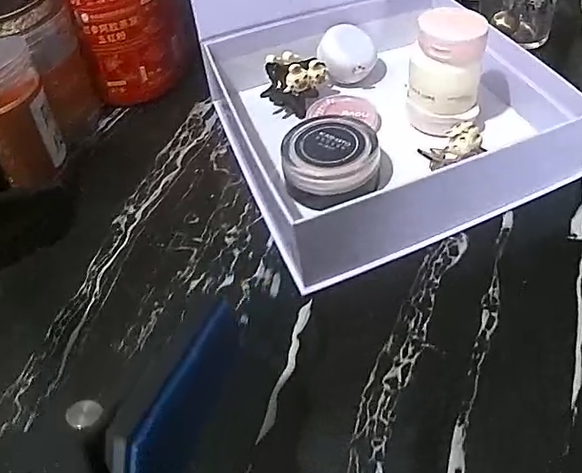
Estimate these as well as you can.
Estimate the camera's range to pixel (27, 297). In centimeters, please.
34.8cm
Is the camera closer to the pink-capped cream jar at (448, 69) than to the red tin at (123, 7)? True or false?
true
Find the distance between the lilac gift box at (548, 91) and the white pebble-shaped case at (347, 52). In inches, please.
6.5in
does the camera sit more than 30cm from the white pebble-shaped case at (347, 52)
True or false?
true
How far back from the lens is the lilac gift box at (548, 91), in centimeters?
36.3cm
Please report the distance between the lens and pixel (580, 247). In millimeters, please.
315mm
